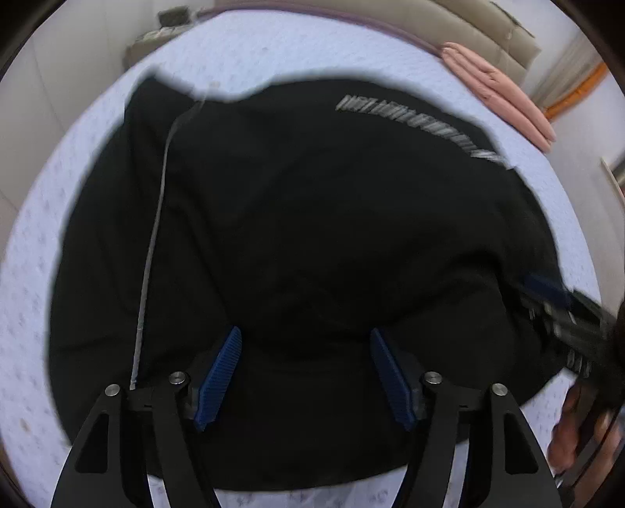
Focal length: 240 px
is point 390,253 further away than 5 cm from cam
Yes
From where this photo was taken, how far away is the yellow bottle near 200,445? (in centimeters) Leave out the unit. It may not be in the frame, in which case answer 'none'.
none
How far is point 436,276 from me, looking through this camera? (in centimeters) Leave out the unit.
11.5
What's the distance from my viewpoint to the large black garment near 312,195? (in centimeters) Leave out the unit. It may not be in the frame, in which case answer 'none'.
11.9
